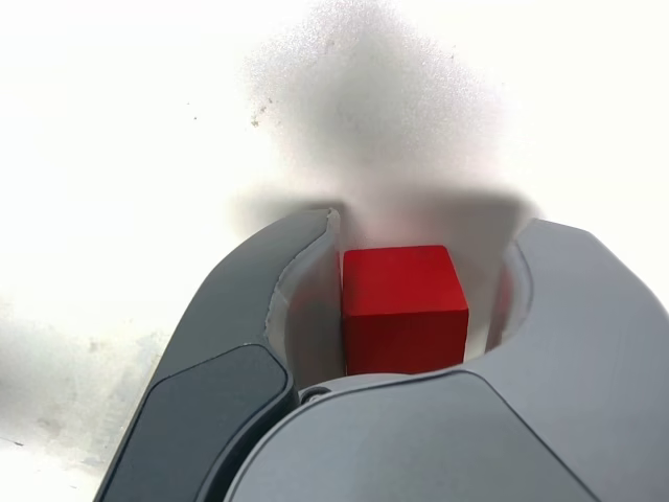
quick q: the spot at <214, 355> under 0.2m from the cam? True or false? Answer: true
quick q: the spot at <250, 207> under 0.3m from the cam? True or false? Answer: true
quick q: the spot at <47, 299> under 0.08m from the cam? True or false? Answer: false
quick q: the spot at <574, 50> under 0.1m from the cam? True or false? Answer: false
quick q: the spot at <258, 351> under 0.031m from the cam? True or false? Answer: false
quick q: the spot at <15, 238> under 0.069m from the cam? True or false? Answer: false
